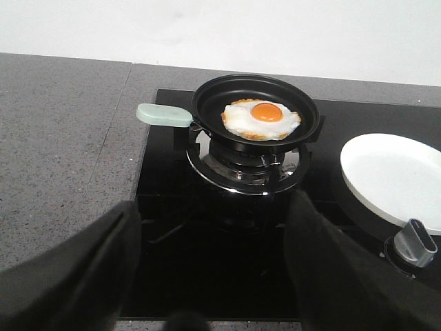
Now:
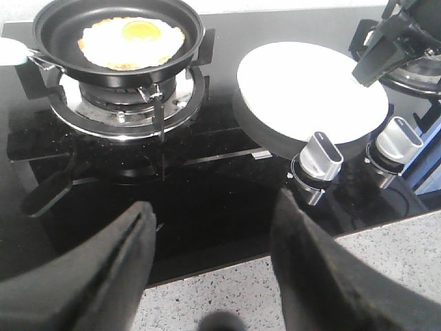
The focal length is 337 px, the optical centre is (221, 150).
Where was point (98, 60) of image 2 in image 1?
[233, 129]
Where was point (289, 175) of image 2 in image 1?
[381, 254]
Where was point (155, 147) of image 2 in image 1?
[262, 204]
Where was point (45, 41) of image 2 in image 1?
[199, 108]
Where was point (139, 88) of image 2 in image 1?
[261, 156]
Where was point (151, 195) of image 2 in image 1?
[257, 244]
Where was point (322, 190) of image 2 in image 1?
[413, 275]
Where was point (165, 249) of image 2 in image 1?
[264, 291]
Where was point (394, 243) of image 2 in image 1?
out of view
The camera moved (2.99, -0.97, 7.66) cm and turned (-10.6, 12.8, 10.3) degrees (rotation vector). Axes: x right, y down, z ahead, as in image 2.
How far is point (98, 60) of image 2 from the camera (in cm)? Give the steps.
Same point in image 1: (233, 129)
Lens distortion: small
Corrected for the turn = (233, 129) rotated by (10.6, -12.8, -10.3) degrees = (146, 69)
Disparity in x = 146 - 98 = 48 px
Pixels from centre = 146 - 221 = -75 px
Depth = (focal length × move right - pixels from centre × move ahead) / disparity = (337 × 2.99 - (-75) × 7.66) / 48 = (1007.63 - (-574.5)) / 48 = 1582.13 / 48 = 33.0 cm
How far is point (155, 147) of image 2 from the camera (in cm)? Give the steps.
Same point in image 1: (262, 204)
Lens distortion: small
Corrected for the turn = (262, 204) rotated by (10.6, -12.8, -10.3) degrees = (190, 140)
Disparity in x = 190 - 155 = 35 px
Pixels from centre = 190 - 221 = -31 px
Depth = (focal length × move right - pixels from centre × move ahead) / disparity = (337 × 2.99 - (-31) × 7.66) / 35 = (1007.63 - (-237.46)) / 35 = 1245.09 / 35 = 35.6 cm
